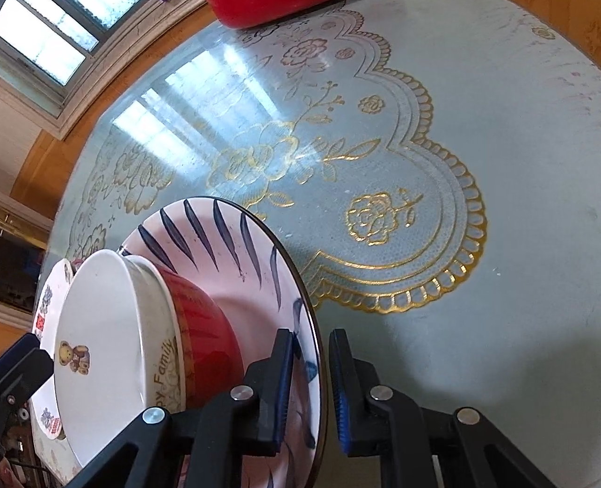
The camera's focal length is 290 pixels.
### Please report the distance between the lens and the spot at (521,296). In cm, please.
10.3 cm

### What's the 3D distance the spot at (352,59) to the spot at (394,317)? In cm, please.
22.5 cm

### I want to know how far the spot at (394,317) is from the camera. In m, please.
0.128 m

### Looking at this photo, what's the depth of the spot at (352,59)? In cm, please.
22.2 cm

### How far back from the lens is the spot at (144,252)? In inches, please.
6.3 in

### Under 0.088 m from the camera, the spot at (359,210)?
no

